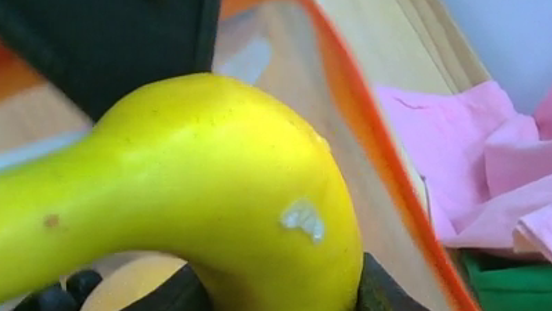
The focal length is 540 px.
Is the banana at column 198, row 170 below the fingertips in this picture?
no

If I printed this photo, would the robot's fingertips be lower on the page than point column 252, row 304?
no

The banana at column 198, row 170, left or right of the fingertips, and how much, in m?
left by 0.010 m

